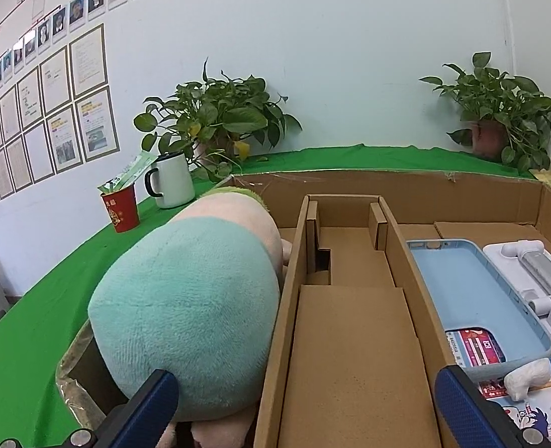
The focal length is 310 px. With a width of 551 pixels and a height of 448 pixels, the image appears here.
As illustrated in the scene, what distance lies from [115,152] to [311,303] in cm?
115.0

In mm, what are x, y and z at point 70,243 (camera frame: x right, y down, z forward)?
(-998, 43, 1255)

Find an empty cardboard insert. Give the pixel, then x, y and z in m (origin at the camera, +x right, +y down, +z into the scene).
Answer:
(355, 359), at (0.035, 0.060, 0.124)

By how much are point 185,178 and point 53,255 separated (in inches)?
48.97

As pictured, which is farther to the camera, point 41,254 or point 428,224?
point 41,254

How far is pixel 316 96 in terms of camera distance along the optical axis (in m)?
0.905

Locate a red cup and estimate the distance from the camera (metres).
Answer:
(121, 208), 0.479 metres

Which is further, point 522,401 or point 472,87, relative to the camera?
point 472,87

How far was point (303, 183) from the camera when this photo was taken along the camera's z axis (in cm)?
34.3

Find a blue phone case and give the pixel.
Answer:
(466,298)

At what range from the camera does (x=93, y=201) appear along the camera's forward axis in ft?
3.780

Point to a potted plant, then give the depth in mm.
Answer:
(214, 122), 721 mm

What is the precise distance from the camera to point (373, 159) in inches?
30.18

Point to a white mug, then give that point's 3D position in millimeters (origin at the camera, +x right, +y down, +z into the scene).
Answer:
[172,180], at (-192, -85, 551)

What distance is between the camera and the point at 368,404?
10.2 centimetres

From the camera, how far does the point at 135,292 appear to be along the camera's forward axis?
103 mm

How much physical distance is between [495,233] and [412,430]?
0.294 meters

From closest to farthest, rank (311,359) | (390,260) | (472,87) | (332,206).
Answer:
(311,359), (390,260), (332,206), (472,87)

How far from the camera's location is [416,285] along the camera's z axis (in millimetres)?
148

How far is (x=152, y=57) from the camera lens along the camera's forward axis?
2.952 feet

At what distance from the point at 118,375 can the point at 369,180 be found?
302 millimetres

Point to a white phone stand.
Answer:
[546,278]

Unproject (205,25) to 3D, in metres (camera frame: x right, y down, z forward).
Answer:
(-0.238, -0.663, 0.843)
